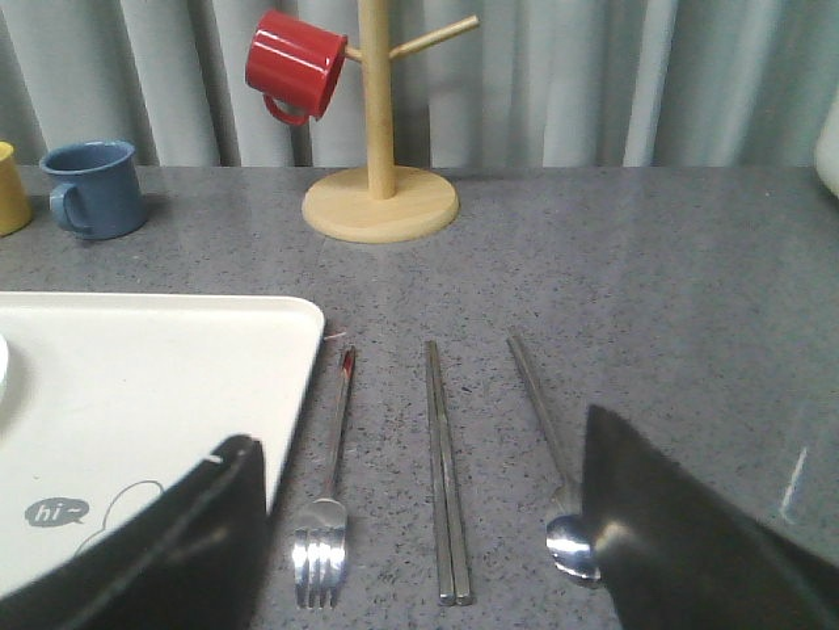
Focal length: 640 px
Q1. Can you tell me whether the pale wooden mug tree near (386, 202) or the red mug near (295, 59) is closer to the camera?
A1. The red mug.

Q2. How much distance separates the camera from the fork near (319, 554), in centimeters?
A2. 30.5 centimeters.

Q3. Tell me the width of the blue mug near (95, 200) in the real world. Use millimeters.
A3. 70 millimeters.

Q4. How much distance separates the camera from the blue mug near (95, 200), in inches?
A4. 21.7 inches.

